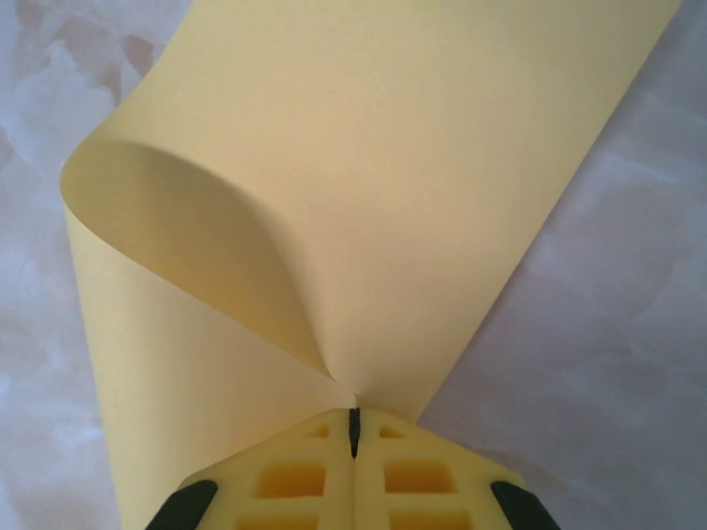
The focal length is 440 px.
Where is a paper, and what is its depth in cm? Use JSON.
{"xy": [305, 210], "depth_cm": 9.6}
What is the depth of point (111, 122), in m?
0.109
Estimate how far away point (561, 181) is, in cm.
8.8
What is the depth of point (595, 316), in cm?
8.7
